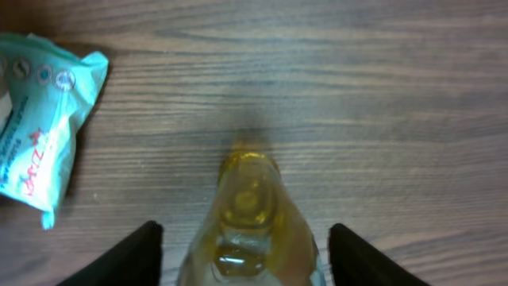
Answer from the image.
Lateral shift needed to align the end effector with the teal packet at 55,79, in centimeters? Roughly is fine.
Estimate: 12 centimeters to the left.
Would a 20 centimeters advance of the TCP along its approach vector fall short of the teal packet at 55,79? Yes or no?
No
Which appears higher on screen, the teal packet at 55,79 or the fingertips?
The teal packet at 55,79 is higher in the shot.
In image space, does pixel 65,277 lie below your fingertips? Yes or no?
Yes.
